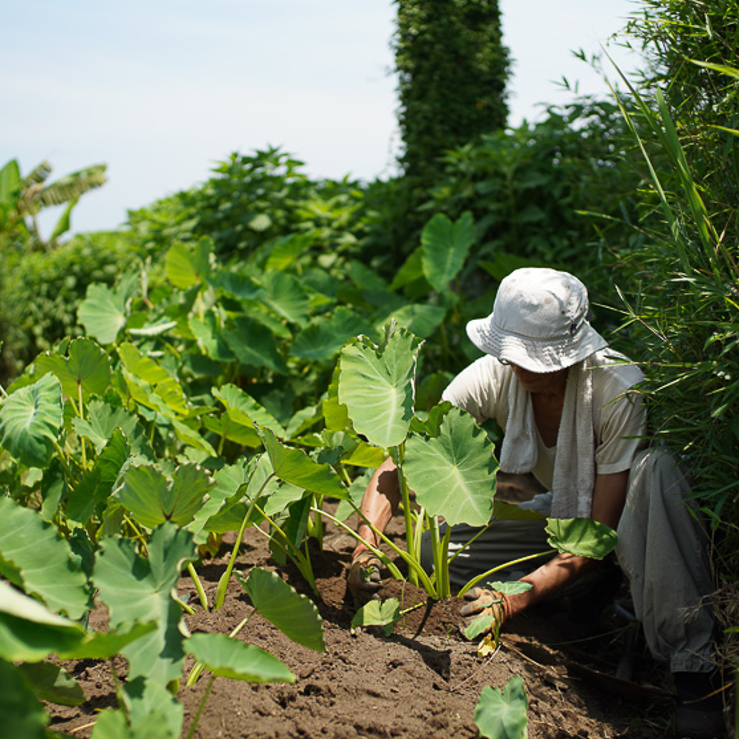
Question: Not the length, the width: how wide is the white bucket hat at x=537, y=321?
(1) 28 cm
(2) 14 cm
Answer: 1

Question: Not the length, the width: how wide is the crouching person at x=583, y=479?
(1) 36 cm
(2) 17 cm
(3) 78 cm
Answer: 3

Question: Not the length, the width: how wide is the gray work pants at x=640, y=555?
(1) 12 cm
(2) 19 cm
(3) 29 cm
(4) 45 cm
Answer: 4

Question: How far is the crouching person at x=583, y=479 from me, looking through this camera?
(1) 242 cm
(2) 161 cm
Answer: 1

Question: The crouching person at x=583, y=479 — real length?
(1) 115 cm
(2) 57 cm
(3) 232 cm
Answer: 1

